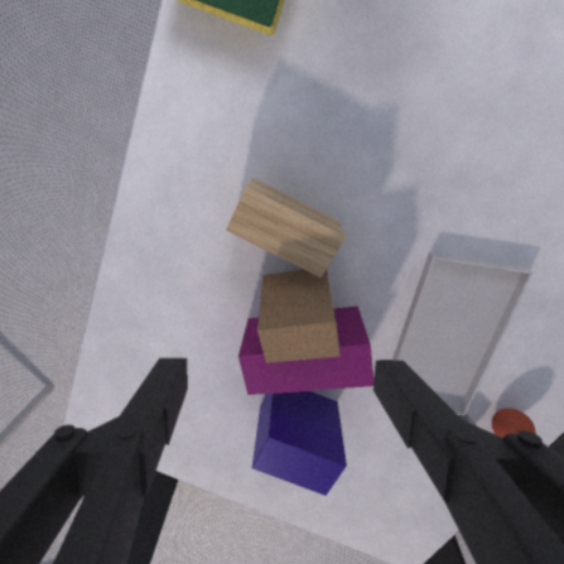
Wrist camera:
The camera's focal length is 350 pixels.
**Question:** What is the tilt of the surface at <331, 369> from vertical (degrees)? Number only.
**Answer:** 90

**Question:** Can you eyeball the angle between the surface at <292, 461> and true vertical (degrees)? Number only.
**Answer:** 90

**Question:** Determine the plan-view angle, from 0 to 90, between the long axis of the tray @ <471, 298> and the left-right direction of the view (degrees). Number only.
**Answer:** 81

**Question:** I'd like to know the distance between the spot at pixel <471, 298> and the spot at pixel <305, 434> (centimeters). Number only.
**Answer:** 23.8

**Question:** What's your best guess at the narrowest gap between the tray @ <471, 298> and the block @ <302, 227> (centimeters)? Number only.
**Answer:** 10.1

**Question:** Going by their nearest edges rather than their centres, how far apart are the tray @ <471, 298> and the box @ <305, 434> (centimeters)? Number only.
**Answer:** 5.5

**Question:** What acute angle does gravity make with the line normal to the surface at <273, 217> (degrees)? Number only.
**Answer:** 0

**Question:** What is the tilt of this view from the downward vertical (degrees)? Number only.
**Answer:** 24

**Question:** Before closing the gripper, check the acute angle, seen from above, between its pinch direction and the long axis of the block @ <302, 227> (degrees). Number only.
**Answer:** 26

